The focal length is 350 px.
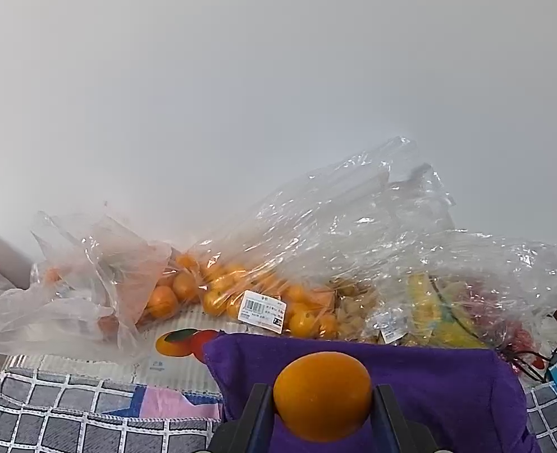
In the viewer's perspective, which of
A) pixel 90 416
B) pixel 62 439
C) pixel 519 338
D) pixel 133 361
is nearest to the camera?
pixel 62 439

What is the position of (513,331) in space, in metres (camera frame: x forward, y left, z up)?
(0.392, -0.333, -0.134)

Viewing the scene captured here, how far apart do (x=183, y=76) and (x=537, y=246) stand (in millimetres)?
431

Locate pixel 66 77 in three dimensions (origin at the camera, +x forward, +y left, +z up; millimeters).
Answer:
(344, 264, 201)

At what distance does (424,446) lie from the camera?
6.6 centimetres

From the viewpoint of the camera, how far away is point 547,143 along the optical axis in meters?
0.395

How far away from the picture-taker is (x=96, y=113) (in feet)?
1.222

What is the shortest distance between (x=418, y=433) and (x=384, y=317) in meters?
0.331

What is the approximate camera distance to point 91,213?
43.6 centimetres

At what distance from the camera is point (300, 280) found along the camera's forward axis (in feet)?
1.338

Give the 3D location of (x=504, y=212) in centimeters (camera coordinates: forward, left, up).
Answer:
(45.2, -34.1, 3.9)

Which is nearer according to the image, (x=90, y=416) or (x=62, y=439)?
(x=62, y=439)

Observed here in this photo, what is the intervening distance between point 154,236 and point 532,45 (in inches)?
22.81

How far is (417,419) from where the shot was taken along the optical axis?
0.298 m

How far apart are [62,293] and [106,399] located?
115 mm

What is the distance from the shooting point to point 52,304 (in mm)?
240

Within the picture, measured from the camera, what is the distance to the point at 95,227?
0.283 metres

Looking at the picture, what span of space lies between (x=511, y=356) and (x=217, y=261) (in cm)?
41.2

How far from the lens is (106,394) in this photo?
282 mm

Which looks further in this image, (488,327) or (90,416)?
(488,327)

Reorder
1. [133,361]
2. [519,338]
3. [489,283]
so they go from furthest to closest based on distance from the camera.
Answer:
[519,338] > [489,283] > [133,361]

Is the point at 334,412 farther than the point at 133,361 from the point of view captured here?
No

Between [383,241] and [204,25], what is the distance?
334 millimetres
